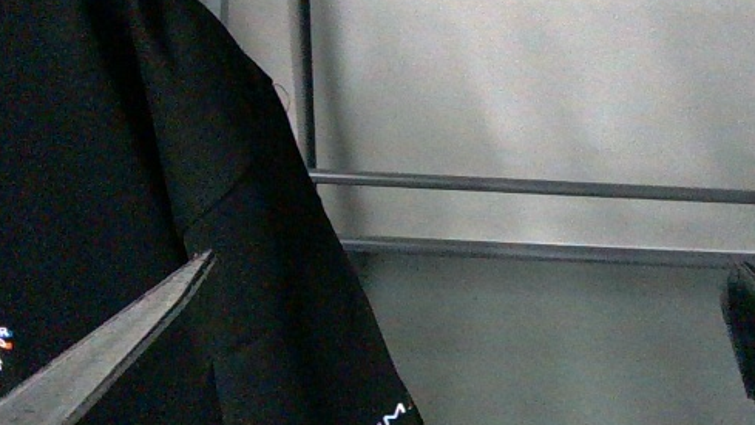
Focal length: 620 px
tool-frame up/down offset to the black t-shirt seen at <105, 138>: down: 0.054 meters
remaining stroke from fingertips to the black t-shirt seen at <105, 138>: 0.150 meters
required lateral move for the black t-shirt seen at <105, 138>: left
